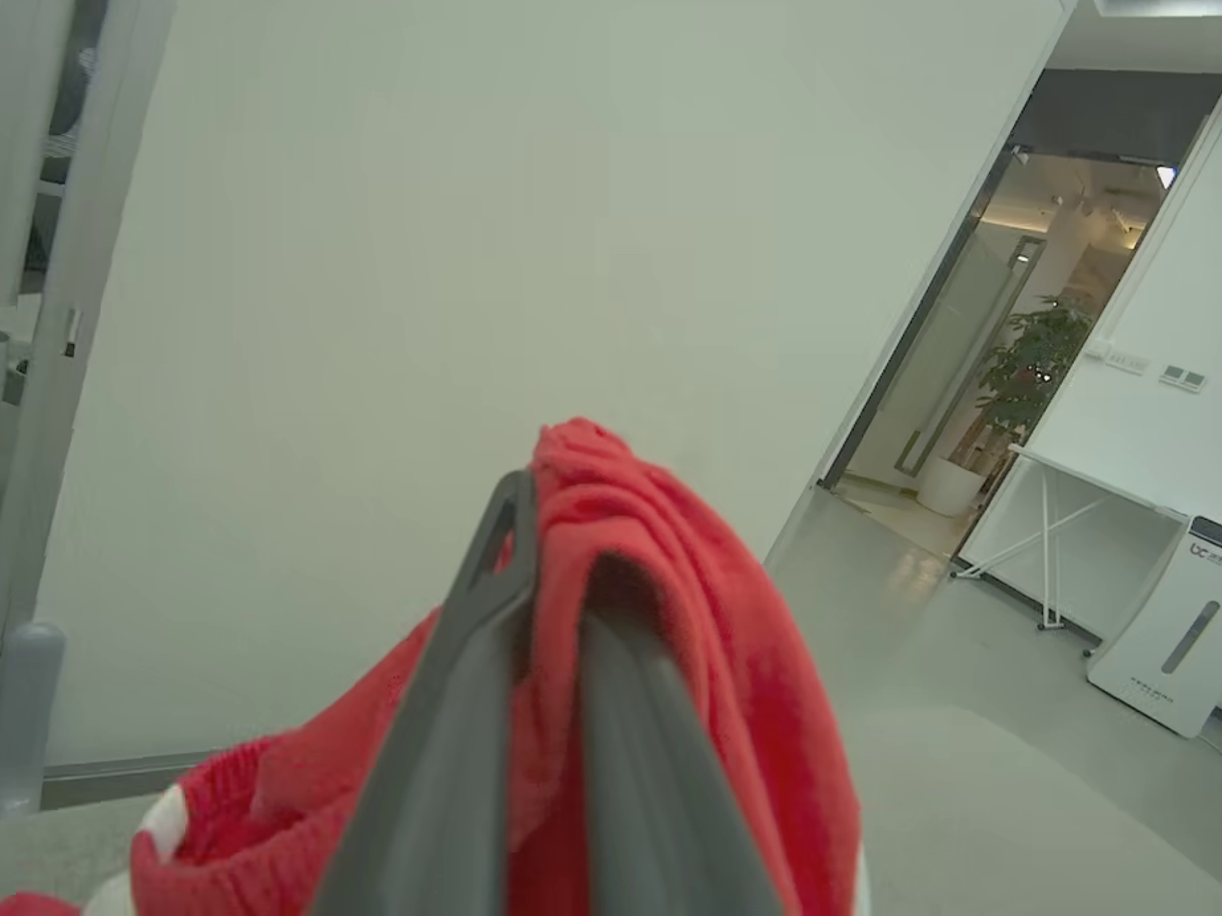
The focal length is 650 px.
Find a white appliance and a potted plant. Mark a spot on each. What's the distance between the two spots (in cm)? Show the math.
White appliance: pixel (1168, 662), depth ≈ 221.0 cm
Potted plant: pixel (1028, 364), depth ≈ 365.5 cm
Gap in the image plane ≈ 136.1 cm
Depth gap = 365.5 - 221.0 = 144.5 cm
Distance = √(gap in the image plane² + depth gap²) = √(136.1² + 144.5²) = 198.5 cm
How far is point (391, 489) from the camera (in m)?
0.634
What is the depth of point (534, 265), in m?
0.607
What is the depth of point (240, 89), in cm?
43.7
